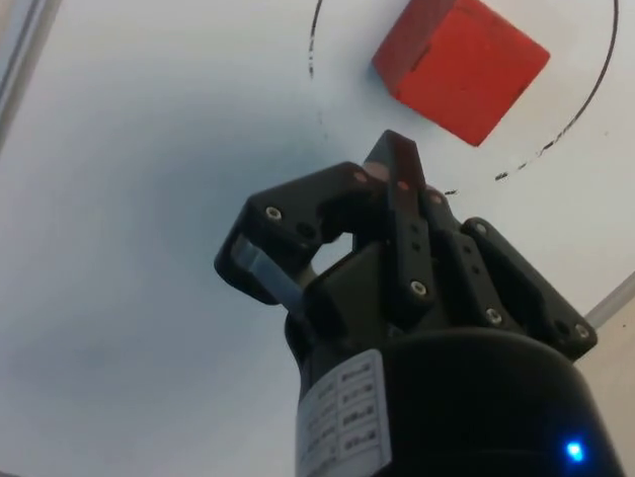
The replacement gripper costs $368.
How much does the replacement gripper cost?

The replacement gripper costs $368.

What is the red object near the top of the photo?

A block

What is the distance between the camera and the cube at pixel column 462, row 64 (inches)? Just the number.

10.2

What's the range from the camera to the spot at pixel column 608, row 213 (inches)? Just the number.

15.0

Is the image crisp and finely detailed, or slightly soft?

Slightly soft

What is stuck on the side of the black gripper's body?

A white label with printed text

